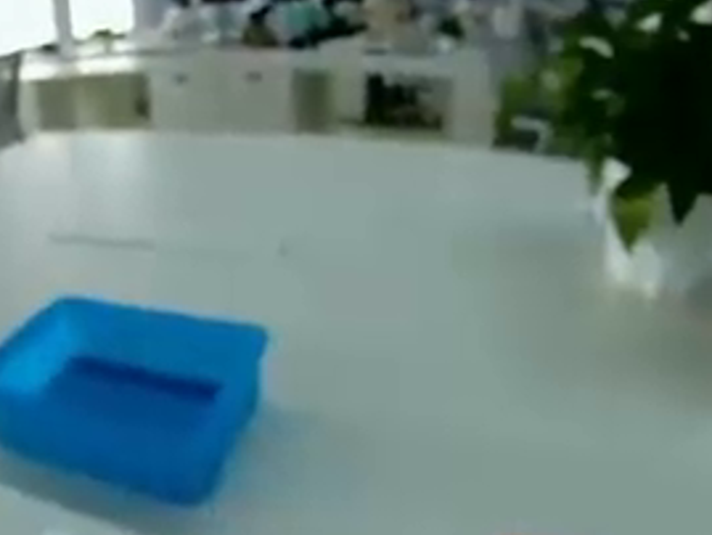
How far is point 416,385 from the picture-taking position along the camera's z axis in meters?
0.414

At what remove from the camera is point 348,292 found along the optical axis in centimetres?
53.8

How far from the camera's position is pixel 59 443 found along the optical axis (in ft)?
0.946

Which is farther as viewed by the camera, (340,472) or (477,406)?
(477,406)

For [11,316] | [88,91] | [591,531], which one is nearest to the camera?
[591,531]

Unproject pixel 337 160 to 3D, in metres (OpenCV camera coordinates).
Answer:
(-0.028, -0.185, 0.969)

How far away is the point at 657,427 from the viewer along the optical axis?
378 millimetres

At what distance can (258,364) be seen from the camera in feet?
1.111

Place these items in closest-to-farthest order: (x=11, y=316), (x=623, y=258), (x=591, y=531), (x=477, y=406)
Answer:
(x=591, y=531) < (x=477, y=406) < (x=11, y=316) < (x=623, y=258)

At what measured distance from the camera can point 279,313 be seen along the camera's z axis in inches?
19.39

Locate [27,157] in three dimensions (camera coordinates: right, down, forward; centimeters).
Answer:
(-65.1, -23.0, 97.8)

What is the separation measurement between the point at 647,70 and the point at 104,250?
1.962 ft

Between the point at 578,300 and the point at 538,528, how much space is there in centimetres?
30.5

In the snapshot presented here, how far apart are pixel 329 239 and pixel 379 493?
0.374 meters

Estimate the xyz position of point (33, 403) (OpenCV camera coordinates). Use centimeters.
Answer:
(-18.2, 8.1, 27.8)

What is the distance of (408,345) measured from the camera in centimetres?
46.2

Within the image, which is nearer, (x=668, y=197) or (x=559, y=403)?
(x=559, y=403)

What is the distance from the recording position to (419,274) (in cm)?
58.4

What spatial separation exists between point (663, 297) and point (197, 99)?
250.6 cm

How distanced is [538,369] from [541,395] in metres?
0.036

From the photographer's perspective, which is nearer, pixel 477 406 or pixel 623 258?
pixel 477 406

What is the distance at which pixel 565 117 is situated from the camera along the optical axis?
56.2cm

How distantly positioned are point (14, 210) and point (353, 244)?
19.14 inches
